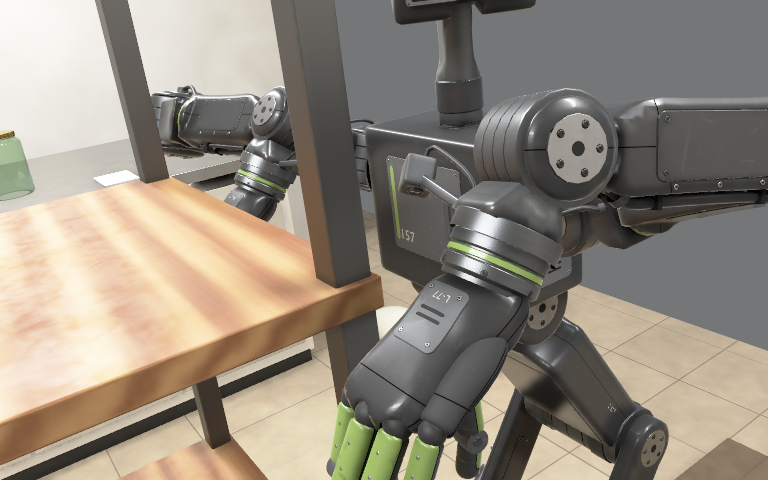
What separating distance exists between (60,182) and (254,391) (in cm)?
109.8

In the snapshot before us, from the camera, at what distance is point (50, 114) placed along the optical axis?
3.15m

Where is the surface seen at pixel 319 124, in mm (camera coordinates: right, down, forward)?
(-41, -74, 425)

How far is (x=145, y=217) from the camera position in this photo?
68.5cm

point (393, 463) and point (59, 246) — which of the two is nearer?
point (393, 463)

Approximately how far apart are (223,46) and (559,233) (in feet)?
11.38

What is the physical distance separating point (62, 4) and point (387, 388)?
3.31 metres

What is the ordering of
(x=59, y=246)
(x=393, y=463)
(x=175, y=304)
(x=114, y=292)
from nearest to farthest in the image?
(x=393, y=463) < (x=175, y=304) < (x=114, y=292) < (x=59, y=246)

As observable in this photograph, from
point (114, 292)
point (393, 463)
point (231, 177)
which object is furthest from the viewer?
point (231, 177)

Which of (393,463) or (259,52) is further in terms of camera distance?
(259,52)

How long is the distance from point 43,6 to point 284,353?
1922mm

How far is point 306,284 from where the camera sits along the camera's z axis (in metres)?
0.47

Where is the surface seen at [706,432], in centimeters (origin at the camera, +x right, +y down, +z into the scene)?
(105.4, 62.9, 218.0)

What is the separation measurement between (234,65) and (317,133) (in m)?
3.38

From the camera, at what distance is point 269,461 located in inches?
90.59

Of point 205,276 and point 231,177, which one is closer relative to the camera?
point 205,276

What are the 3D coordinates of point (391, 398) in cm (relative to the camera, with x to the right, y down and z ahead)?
(0.4, 8.3, 34.9)

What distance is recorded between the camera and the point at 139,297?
48.8cm

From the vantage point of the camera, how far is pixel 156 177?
2.725 feet

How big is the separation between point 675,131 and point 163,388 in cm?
33.8

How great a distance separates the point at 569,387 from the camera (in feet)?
3.45

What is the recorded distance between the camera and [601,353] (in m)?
2.70

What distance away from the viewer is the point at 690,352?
262.9cm
